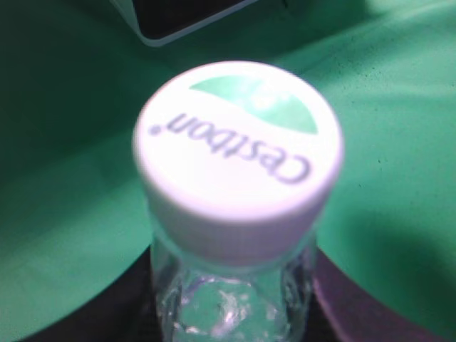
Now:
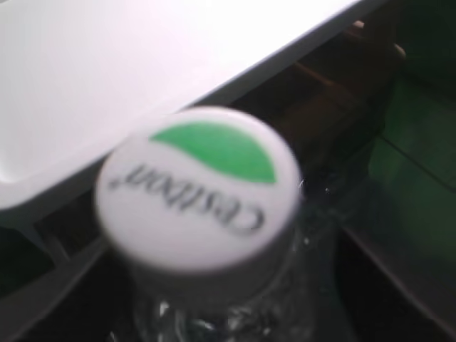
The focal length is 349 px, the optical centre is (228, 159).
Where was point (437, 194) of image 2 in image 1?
out of view
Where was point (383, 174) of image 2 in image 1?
out of view
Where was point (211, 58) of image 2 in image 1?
out of view
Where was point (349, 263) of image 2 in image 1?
on the gripper
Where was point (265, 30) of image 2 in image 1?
out of view
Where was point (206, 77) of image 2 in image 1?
out of view
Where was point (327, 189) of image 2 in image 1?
out of view
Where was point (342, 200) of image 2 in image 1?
out of view
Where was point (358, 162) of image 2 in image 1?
out of view
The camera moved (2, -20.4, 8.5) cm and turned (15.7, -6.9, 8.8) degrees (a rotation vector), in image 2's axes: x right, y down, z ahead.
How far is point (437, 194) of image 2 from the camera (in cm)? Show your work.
Match in image 1: out of view, so can't triangulate
Depth by eye ≈ 46.1 cm
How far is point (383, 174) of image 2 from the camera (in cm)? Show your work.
Match in image 1: out of view, so can't triangulate
Depth by eye ≈ 48.8 cm
